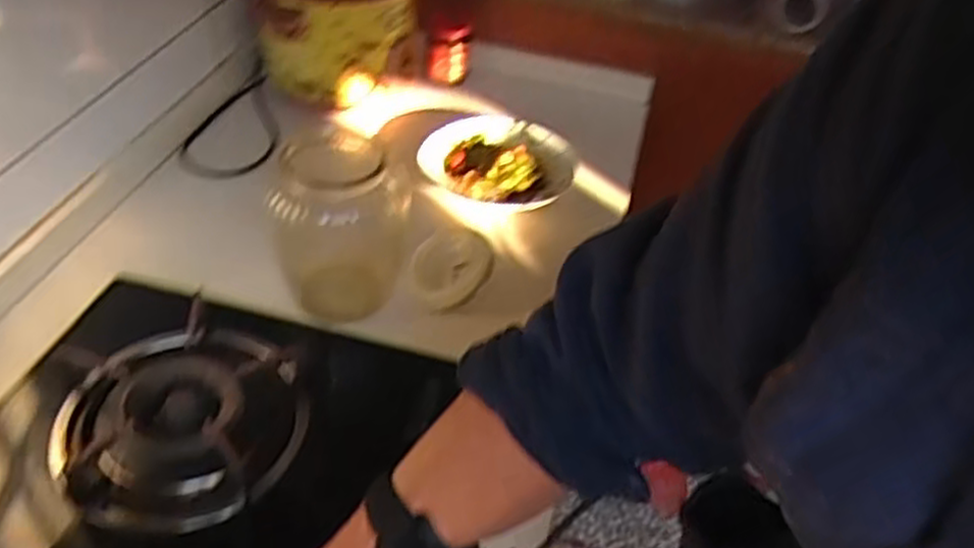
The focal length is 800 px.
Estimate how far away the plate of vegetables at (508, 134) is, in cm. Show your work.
Opposite edges: (420, 144), (571, 184)
Real span ≈ 20.6 cm
Span in the image = √((571 − 420)² + (184 − 144)²) = 156 px
Distance = focal length × real span / span in the image = 800 × 20.6 / 156 = 105.6 cm
